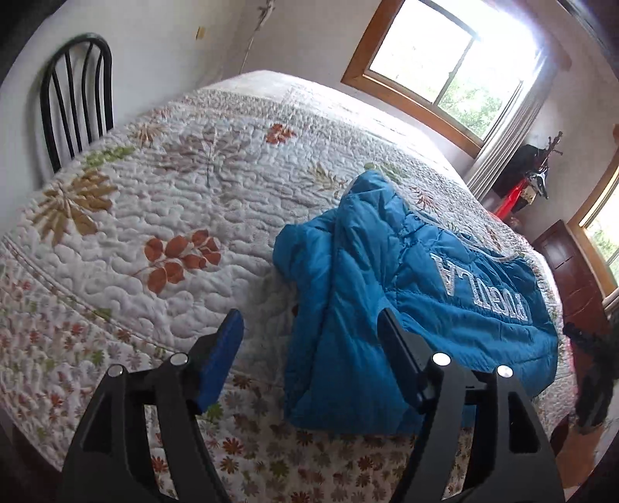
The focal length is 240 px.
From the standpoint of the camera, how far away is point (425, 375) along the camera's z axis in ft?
0.22

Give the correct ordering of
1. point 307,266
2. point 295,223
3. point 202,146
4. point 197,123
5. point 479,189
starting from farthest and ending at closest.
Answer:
point 479,189, point 197,123, point 202,146, point 295,223, point 307,266

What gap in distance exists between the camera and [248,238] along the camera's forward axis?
8.98 inches

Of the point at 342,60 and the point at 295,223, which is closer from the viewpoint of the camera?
the point at 295,223

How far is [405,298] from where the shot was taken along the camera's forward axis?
7.00 inches

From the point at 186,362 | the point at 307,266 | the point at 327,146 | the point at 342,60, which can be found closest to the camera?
the point at 186,362

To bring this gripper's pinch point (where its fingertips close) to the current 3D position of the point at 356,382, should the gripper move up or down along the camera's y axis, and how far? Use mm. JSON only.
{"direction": "down", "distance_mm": 38}

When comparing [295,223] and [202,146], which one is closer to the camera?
[295,223]

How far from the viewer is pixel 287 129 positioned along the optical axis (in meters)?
0.43

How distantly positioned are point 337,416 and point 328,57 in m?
2.05

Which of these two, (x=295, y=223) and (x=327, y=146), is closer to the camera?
(x=295, y=223)

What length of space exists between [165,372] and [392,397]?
0.12 meters

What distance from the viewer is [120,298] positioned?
0.14 metres

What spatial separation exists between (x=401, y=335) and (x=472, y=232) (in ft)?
1.62

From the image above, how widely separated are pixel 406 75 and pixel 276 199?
2.09m

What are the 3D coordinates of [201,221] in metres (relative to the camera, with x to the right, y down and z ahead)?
(-0.110, -0.033, 0.222)

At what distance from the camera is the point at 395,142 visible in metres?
0.68

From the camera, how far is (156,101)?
35.85 inches

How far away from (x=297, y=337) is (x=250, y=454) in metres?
0.09

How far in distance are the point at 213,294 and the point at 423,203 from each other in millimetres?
416

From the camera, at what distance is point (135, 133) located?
285 millimetres

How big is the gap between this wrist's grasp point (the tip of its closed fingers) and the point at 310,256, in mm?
52

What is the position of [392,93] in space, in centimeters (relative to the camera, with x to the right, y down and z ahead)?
(67.8, -133.3, 156.1)

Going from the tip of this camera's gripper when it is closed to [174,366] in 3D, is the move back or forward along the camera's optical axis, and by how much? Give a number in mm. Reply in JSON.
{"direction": "back", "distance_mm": 65}

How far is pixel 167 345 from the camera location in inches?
5.54

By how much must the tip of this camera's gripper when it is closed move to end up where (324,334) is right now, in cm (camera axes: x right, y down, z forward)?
(0.8, 1.3, 0.7)

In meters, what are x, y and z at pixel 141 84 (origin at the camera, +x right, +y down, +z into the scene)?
(-0.833, -0.833, 0.710)
